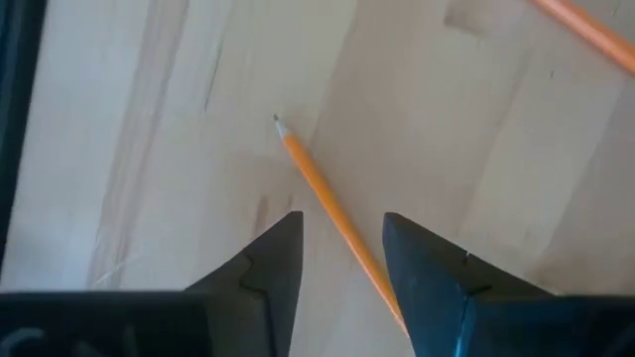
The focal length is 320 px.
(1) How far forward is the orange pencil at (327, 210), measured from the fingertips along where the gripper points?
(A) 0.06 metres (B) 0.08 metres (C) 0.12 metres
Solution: A
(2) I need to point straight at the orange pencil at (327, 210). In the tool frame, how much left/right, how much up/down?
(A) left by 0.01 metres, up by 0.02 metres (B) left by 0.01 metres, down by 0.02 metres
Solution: B
